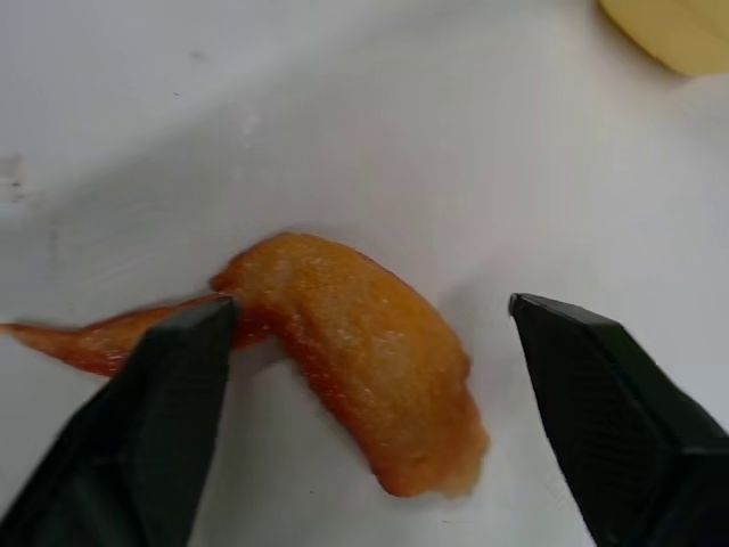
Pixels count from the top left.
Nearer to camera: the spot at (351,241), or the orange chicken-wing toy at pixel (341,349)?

the orange chicken-wing toy at pixel (341,349)

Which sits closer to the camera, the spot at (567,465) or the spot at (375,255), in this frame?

the spot at (567,465)

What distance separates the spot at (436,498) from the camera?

0.108 m

